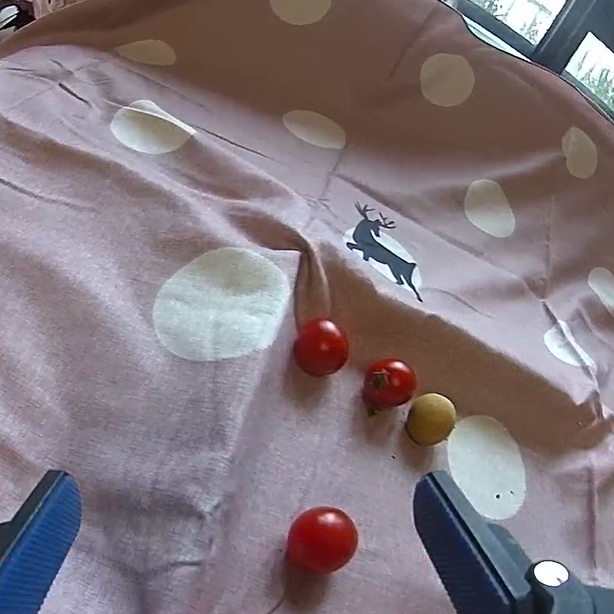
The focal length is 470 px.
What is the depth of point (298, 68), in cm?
43.6
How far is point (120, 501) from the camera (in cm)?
15.0
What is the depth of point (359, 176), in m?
0.395
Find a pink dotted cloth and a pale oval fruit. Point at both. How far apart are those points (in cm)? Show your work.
Pink dotted cloth: at (66, 260), depth ≈ 21.9 cm
Pale oval fruit: at (431, 415), depth ≈ 22.9 cm
Offset in the image plane ≈ 20.2 cm
Depth offset = 22.9 − 21.9 = 1.0 cm
Distance = √(offset in the image plane² + depth offset²) = √(20.2² + 1.0²) = 20.2 cm
